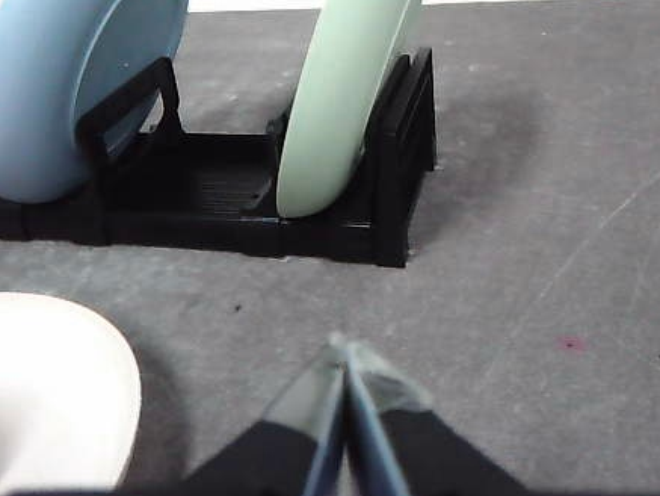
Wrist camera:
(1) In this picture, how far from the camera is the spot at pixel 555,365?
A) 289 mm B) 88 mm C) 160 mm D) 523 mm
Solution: A) 289 mm
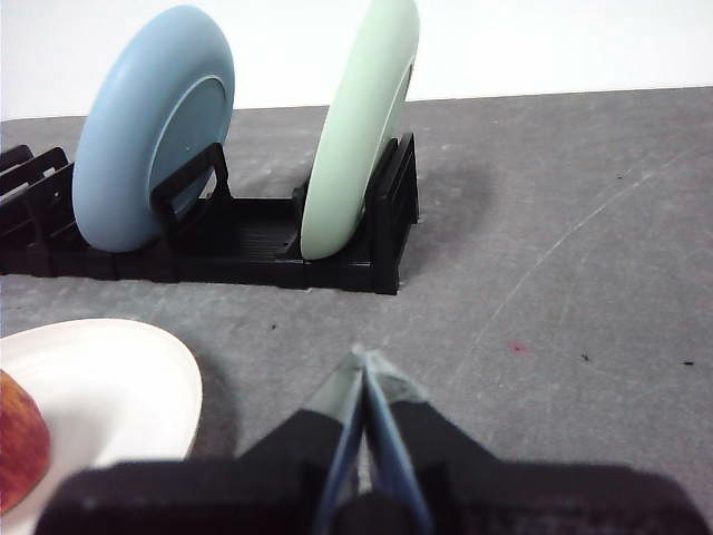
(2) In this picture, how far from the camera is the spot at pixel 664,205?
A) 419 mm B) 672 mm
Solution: A) 419 mm
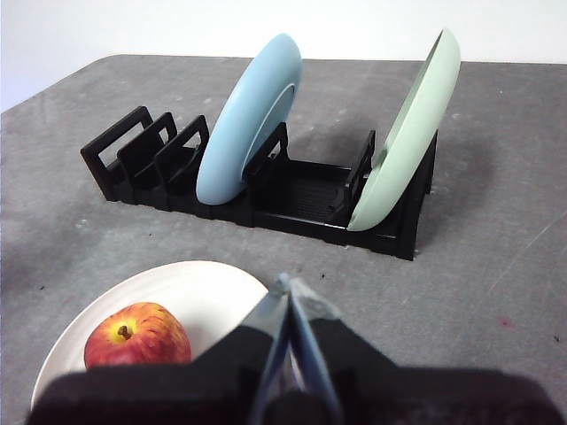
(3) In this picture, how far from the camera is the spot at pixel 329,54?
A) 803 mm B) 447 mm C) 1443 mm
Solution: A) 803 mm
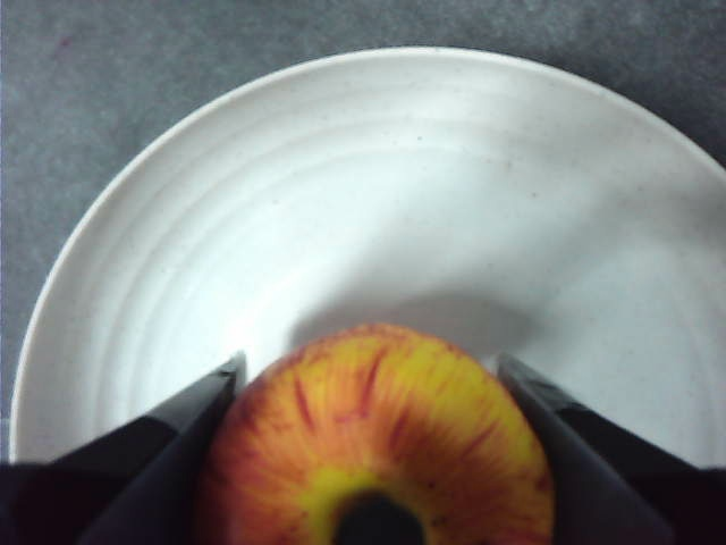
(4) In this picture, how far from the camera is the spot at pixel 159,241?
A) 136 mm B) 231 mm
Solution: A) 136 mm
